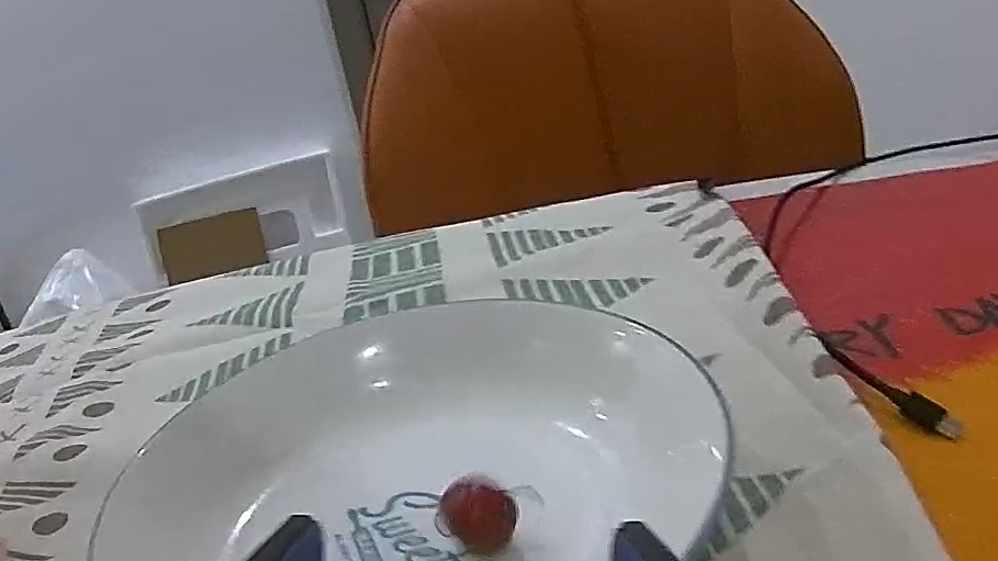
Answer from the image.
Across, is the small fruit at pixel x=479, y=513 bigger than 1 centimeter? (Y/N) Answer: Y
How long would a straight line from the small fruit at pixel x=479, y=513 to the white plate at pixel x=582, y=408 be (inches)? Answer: 2.7
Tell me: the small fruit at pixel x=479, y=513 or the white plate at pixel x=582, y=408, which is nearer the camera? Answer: small fruit
